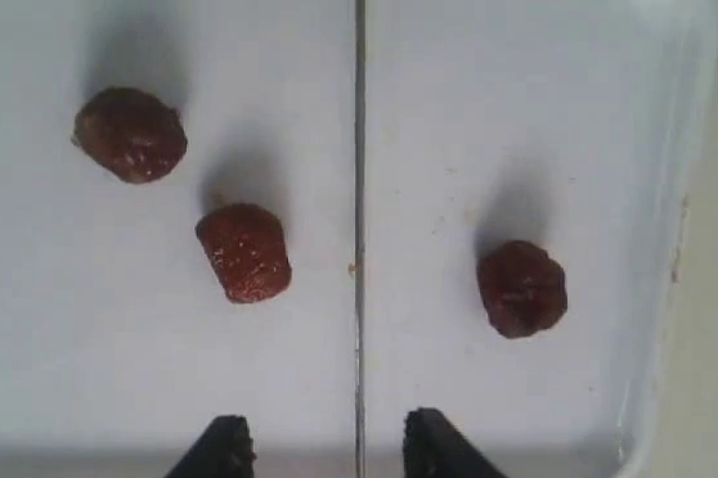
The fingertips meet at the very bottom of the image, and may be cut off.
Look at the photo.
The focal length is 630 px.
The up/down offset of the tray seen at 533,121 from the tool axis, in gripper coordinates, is 2 inches up.
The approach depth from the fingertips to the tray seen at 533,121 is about 4 inches.
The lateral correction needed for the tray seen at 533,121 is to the right.
